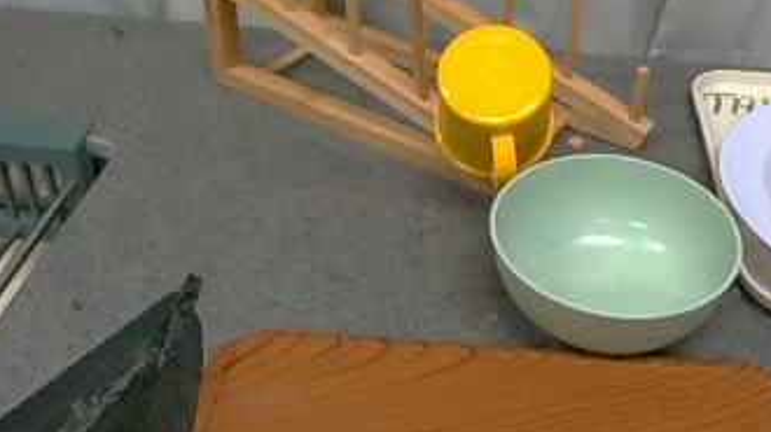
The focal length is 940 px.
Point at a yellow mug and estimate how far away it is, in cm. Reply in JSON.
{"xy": [494, 124], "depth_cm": 53.2}
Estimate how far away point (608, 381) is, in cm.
47.8
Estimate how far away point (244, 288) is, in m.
0.53
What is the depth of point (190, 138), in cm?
66.5
